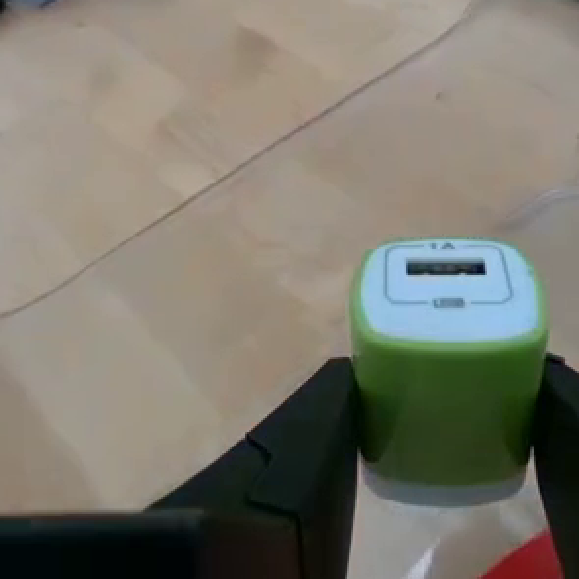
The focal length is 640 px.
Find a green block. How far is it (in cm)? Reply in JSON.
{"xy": [448, 362], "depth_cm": 8.7}
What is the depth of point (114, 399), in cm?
21.9
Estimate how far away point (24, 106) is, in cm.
32.0
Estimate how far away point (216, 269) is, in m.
0.245
